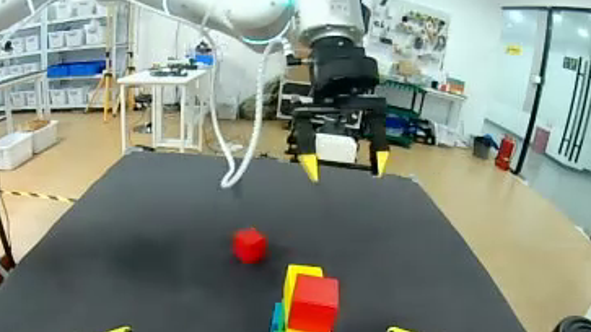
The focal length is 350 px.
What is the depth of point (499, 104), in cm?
393.3
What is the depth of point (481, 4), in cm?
348.8
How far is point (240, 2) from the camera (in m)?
0.417
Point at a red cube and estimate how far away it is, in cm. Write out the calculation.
Position in the image: (315, 298)
Endpoints: (310, 331), (318, 277)
Size in pixels = sqrt((318 - 310)^2 + (331 - 277)^2) = 55 px
True size: about 3.8 cm
Distance from the camera = focal length * true size / size in pixels = 350 * 3.8 / 55 = 24.2 cm
